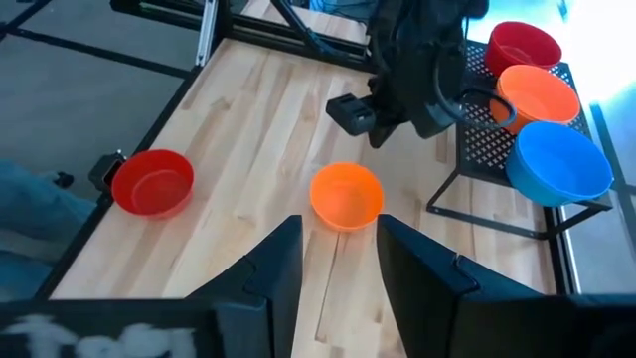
required lateral move for the black rack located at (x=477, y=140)	right
depth of the black rack (centimeters)	48.4
